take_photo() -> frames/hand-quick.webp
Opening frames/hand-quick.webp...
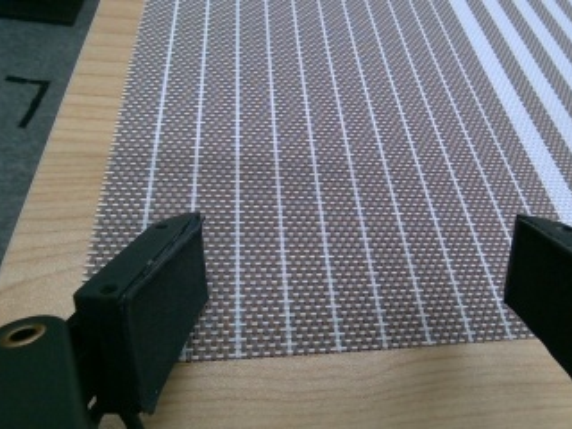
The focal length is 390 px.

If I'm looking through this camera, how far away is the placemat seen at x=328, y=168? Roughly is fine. 133 millimetres
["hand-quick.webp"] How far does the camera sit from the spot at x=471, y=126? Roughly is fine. 154 millimetres
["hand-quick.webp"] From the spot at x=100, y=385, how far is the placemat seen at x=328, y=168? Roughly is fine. 92 millimetres
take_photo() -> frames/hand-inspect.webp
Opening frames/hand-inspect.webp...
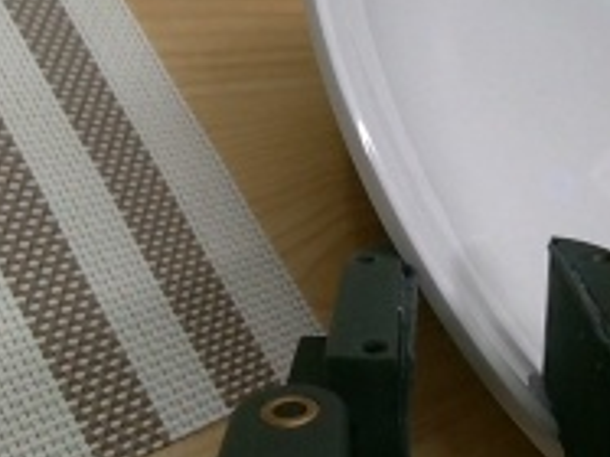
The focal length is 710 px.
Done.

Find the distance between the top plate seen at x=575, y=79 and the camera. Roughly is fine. 197 millimetres
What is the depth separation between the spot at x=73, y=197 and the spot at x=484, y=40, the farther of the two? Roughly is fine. 52 millimetres
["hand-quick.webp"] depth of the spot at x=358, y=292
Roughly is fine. 110 millimetres
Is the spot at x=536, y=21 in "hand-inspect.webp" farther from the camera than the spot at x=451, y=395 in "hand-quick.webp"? yes
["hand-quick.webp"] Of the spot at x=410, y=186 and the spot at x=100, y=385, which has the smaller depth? the spot at x=100, y=385
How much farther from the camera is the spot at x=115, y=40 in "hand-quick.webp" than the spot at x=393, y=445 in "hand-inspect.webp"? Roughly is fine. 83 millimetres
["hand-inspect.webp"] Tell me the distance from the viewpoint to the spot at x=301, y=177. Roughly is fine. 160 millimetres
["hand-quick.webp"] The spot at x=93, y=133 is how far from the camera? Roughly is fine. 132 millimetres
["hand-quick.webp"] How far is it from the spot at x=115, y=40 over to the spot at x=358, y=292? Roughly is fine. 134 millimetres
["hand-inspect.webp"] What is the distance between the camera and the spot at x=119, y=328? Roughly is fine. 122 millimetres
